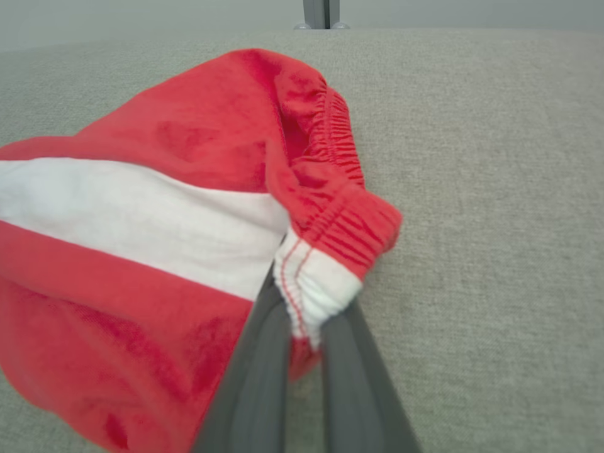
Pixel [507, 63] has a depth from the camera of 22.5 cm.
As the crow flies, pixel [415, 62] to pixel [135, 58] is 25.4 cm.
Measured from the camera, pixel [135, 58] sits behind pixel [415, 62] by 5.3 cm.
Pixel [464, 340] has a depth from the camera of 12.0 cm.
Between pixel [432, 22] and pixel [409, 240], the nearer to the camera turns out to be pixel [409, 240].
